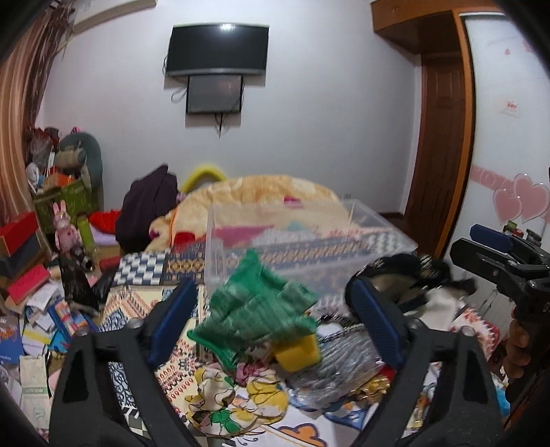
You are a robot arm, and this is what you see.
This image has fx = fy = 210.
how far is it the point at column 379, row 194 to the yellow sponge seen at column 299, row 351
229.3 centimeters
How far is the yellow quilt seen at column 261, row 192 to the green knitted cloth seen at column 257, row 306?
75.0 centimeters
Looking at this photo, is the yellow quilt seen at column 261, row 192 farther from the camera than the green knitted cloth seen at column 257, row 306?
Yes
Looking at this photo, what's the depth of the yellow sponge seen at column 299, row 351?
14.0 centimeters
Estimate depth: the crinkly silver bag seen at column 340, row 371.
13.6 centimeters
Is the point at column 379, row 194 nearer the camera than the floral cloth seen at column 233, row 399 is?
No
